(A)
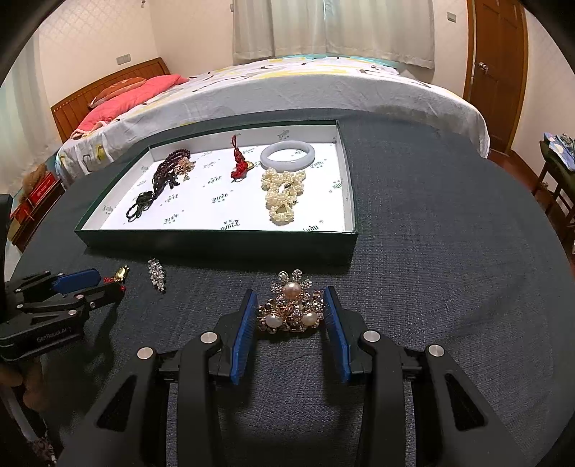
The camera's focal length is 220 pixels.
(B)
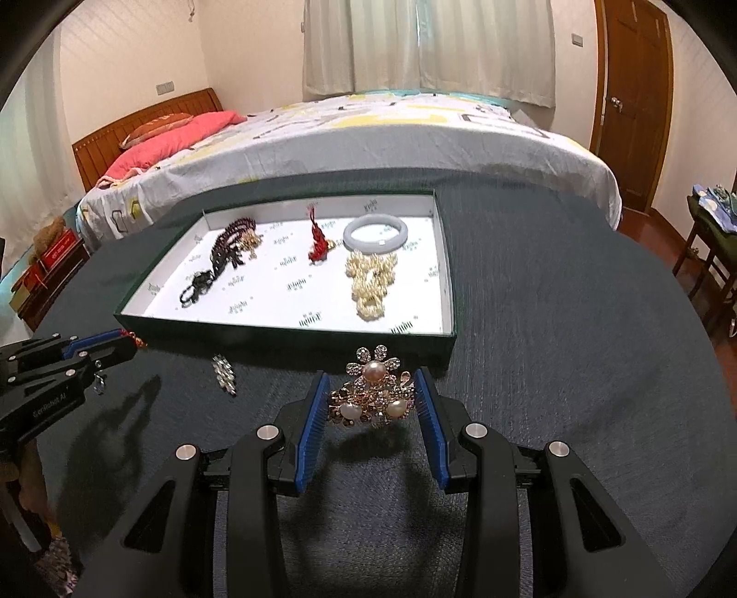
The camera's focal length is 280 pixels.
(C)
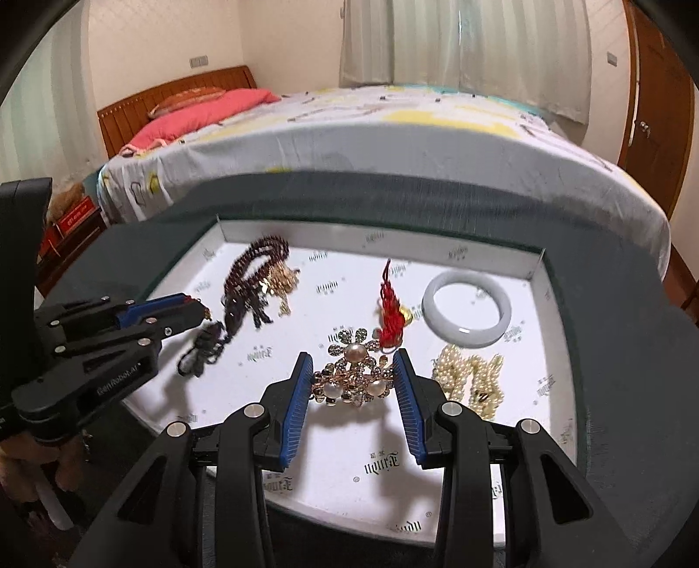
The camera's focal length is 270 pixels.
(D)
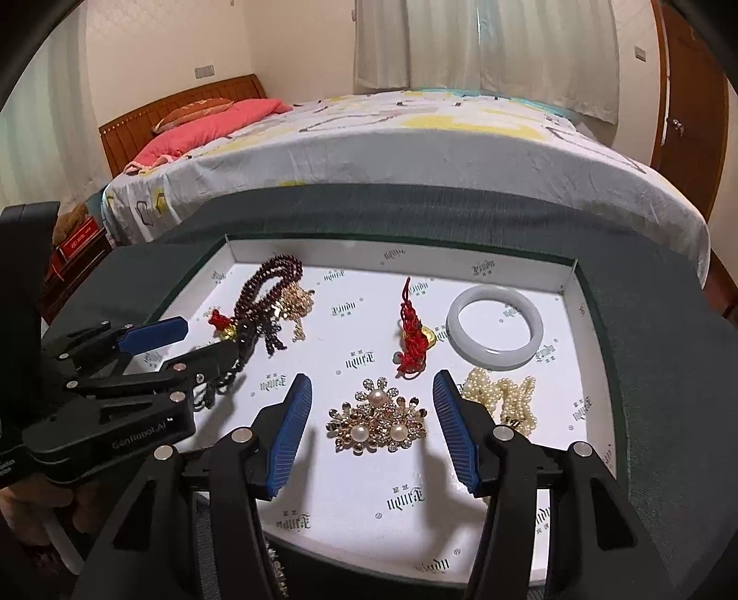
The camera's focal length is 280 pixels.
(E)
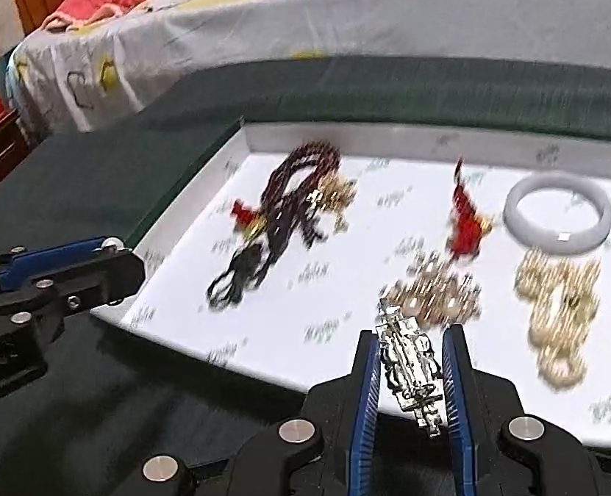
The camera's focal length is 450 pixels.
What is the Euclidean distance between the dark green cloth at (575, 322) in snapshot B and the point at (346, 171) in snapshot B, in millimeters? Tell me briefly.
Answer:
About 472 mm.
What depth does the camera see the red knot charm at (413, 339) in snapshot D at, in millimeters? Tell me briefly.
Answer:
Roughly 173 mm.
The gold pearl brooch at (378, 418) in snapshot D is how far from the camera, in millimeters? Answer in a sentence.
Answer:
I'd say 137 mm.
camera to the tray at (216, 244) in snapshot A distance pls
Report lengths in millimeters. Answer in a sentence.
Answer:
Its depth is about 157 mm.
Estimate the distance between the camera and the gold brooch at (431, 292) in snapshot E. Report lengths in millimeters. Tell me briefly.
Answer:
About 219 mm from the camera.
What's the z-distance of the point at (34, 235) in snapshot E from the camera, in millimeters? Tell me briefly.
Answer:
Around 420 mm.
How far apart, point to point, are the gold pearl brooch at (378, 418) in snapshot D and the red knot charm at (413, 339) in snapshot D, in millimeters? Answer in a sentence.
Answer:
The distance is about 56 mm.
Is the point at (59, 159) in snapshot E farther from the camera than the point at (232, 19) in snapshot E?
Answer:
no
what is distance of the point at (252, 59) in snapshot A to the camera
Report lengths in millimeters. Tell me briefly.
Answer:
Approximately 1386 mm.
